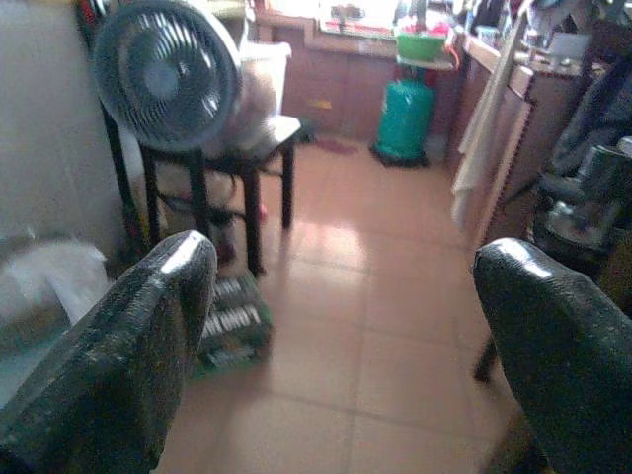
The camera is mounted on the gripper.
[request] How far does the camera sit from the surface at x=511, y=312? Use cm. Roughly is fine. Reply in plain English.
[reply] Looks like 8 centimetres.
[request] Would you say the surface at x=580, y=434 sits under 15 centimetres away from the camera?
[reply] yes
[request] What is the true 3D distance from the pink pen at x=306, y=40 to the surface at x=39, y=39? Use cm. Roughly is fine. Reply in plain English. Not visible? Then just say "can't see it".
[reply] can't see it
